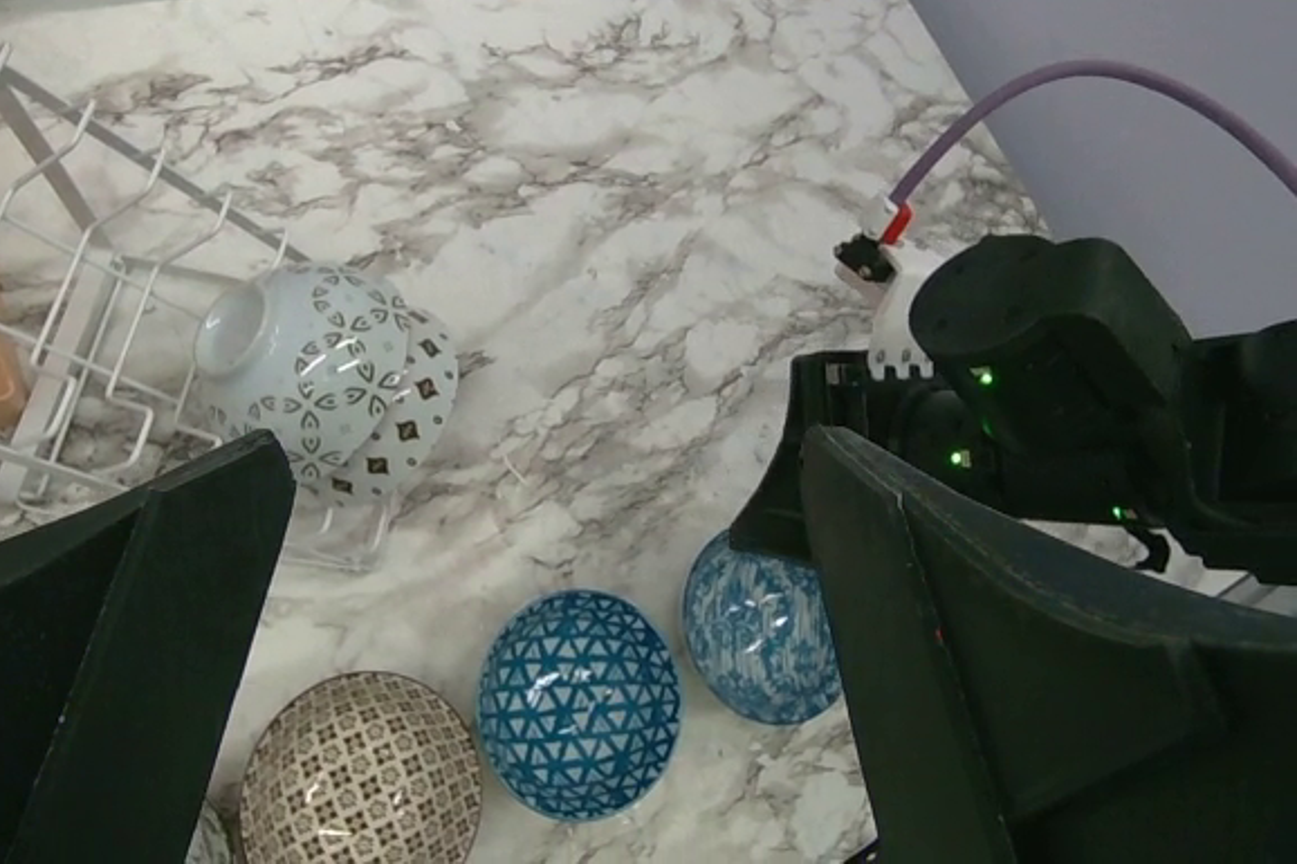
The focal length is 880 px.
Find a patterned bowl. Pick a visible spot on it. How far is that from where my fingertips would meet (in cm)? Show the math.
Where the fingertips would meet: pixel (544, 446), depth ≈ 14.9 cm
Patterned bowl: pixel (582, 705), depth ≈ 45.0 cm
Forward = object depth − fingertip depth = 45.0 − 14.9 = 30.1 cm
Right of the fingertips ≈ 0.5 cm
Down from the fingertips ≈ 17.1 cm
Total distance = √(forward² + right² + down²) = √(30.1² + 0.5² + 17.1²) = 34.6 cm
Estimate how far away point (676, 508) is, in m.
0.594
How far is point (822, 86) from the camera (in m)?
0.793
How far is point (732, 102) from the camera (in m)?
0.750
